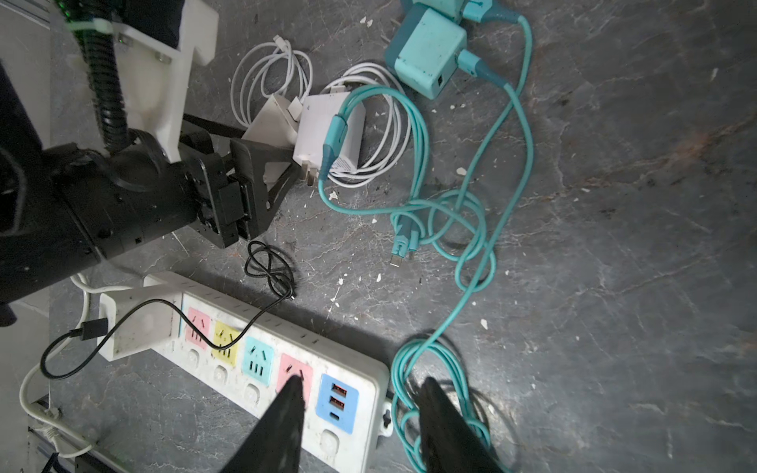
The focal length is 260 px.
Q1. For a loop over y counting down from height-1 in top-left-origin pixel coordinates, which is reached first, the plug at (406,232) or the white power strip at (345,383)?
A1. the white power strip

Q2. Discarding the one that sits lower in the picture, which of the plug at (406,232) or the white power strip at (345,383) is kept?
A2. the plug

